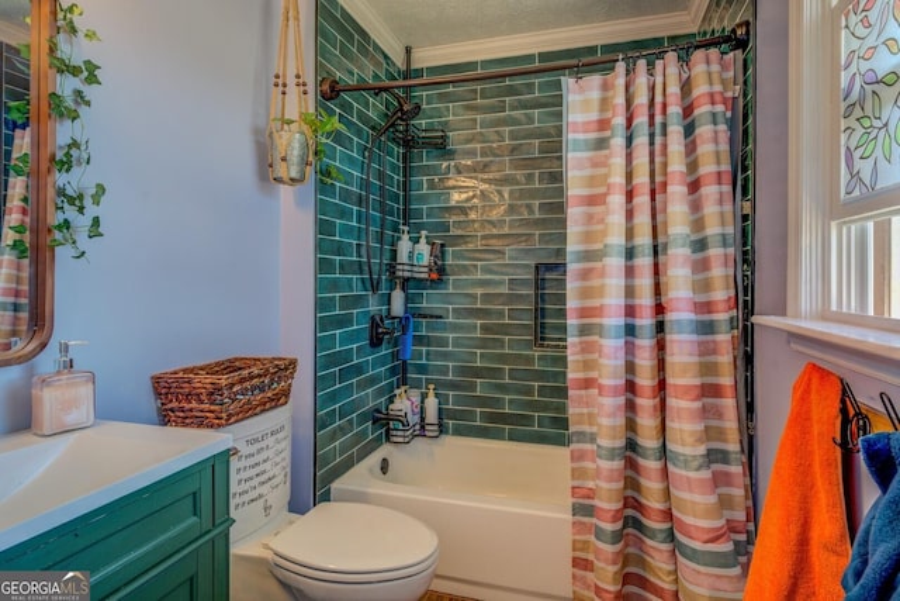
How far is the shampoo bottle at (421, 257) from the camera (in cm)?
254.5
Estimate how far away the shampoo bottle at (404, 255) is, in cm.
250.8
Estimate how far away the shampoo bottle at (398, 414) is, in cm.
251.6
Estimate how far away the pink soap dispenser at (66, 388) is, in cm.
104.6
